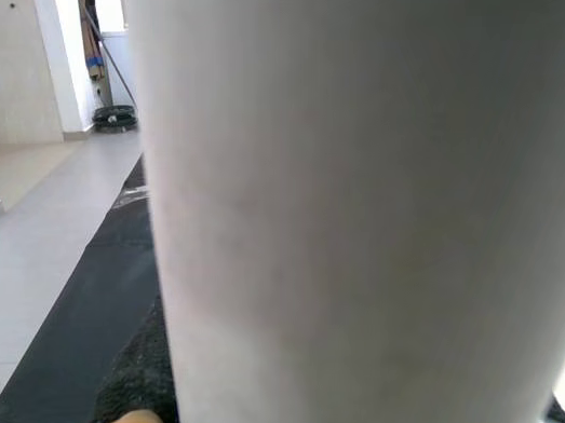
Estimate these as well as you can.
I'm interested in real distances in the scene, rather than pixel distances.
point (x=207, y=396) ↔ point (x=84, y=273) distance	31.7cm
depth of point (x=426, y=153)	4.4cm
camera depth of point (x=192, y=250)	5.5cm
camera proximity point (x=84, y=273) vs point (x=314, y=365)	point (x=314, y=365)
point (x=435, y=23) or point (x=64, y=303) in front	point (x=435, y=23)
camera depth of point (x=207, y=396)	6.2cm
